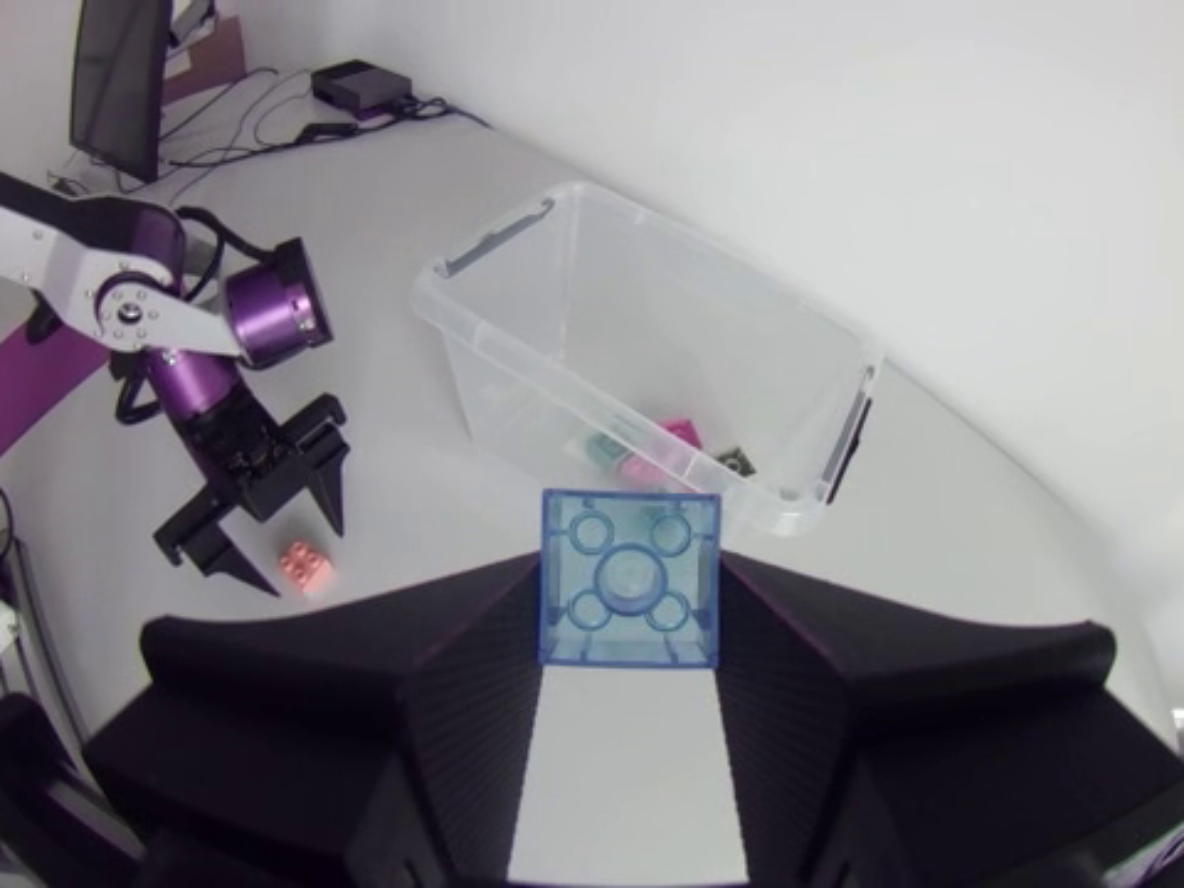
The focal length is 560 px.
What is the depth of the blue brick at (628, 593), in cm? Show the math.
Actual size: about 3.2 cm
Edge pixels: (627, 668), (631, 493)
Apparent size = sqrt((631 - 627)^2 + (668 - 493)^2) = 175 px
Distance = focal length * actual size / apparent size = 560 * 3.2 / 175 = 10.2 cm
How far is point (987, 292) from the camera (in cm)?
51.7
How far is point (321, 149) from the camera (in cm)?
75.1
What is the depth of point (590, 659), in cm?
9.4
